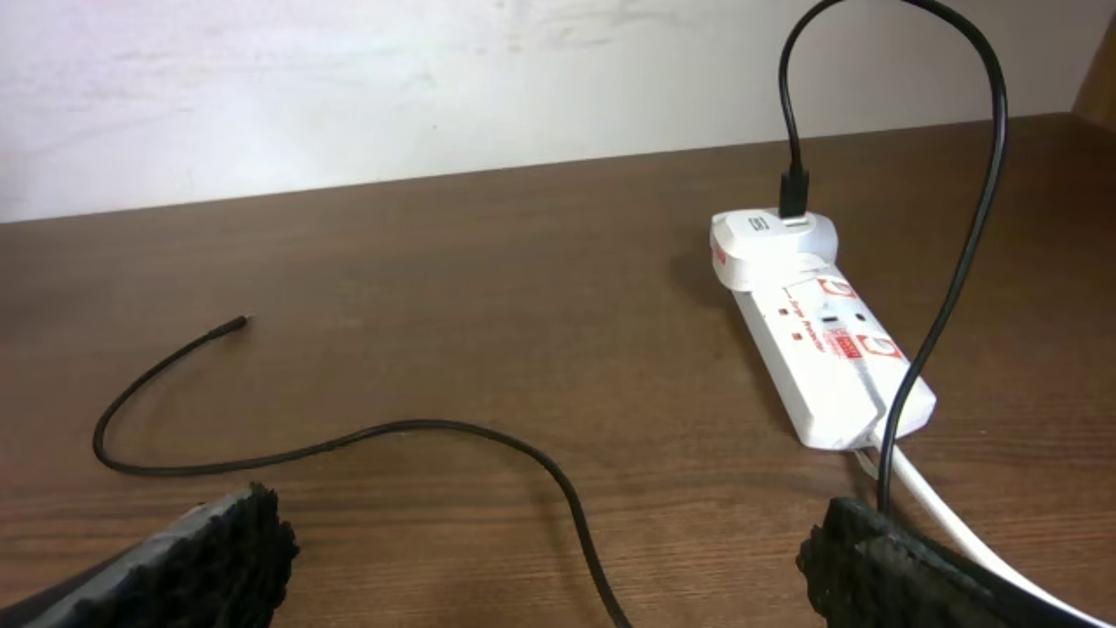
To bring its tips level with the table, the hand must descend 15 cm.
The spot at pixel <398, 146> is 4 cm above the table.
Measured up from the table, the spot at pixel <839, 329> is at 3 cm.
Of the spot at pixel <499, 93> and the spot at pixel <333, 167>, the spot at pixel <333, 167> is lower.
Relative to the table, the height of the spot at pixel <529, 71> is 9 cm.
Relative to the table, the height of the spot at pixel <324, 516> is 0 cm.
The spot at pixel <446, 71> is 10 cm above the table.
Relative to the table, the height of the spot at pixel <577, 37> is 12 cm.
